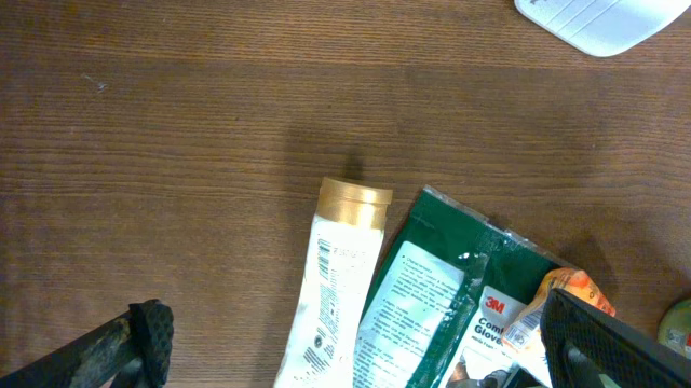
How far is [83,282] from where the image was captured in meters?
0.27

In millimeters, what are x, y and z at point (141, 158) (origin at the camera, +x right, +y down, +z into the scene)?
(-156, -27, 265)

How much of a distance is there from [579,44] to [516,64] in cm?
4.9

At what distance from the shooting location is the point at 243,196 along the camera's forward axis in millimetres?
267

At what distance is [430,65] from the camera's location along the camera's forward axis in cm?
26.7

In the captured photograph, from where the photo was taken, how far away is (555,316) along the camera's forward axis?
0.09 m

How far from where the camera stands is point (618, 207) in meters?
0.27

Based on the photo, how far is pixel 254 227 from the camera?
26.8cm

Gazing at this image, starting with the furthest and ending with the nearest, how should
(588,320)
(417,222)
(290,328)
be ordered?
(417,222) → (290,328) → (588,320)

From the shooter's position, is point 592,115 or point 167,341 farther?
point 592,115

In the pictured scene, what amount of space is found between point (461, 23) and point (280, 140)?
165mm

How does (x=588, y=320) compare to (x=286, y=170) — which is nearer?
(x=588, y=320)

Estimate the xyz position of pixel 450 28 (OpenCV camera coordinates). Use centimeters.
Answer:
(7.9, -12.7, 26.7)

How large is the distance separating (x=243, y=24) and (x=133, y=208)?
16.4 cm

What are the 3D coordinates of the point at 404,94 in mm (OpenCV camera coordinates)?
(44, -77, 268)

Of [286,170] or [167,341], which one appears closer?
[167,341]

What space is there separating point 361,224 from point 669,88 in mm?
269

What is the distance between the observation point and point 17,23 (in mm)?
261

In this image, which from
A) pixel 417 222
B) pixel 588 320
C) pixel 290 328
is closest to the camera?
pixel 588 320

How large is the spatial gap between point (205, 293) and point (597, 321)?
0.26 m

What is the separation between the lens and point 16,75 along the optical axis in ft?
0.86

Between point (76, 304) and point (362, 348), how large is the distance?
222 millimetres

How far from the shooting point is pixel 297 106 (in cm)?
26.6
